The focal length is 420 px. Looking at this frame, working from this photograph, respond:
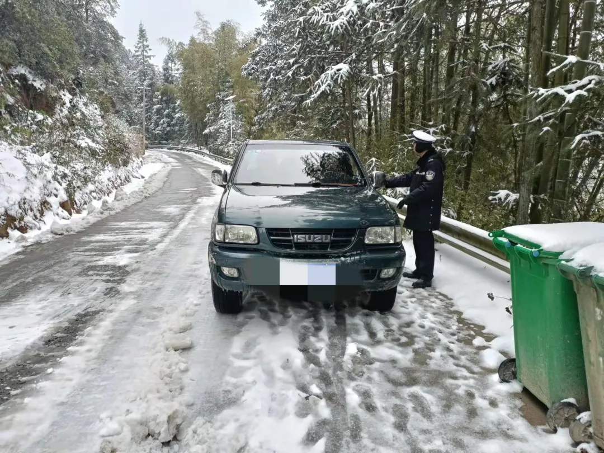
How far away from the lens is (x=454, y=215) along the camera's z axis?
732cm

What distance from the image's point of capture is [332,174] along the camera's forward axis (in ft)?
16.0

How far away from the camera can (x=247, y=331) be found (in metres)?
3.68

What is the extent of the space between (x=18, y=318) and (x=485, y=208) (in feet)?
21.9

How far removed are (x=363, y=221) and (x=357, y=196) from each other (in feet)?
2.09

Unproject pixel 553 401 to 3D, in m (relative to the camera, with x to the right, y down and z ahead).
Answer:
(1.41, 0.98, 2.38)

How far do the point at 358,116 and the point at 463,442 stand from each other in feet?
42.2

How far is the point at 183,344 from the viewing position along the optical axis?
3.35 m

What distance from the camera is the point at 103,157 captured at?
14.1 m

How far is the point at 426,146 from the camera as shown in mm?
4875

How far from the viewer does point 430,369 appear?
310cm

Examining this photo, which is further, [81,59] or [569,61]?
[81,59]

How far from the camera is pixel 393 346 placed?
11.4 ft

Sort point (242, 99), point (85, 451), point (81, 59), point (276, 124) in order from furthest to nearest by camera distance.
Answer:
point (242, 99) → point (276, 124) → point (81, 59) → point (85, 451)

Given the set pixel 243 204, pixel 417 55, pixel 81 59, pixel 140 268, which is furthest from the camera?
pixel 81 59

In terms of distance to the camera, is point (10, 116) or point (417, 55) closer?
point (417, 55)

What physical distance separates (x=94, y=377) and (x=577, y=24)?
27.7 ft

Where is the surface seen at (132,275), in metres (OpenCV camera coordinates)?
(-2.07, 0.60, 5.17)

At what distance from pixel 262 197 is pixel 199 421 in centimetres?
217

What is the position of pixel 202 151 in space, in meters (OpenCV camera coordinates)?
(-10.46, -7.92, 44.72)

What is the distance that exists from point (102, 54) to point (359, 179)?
2698cm

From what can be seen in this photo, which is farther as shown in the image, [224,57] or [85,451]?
[224,57]

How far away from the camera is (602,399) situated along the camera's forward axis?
81.3 inches
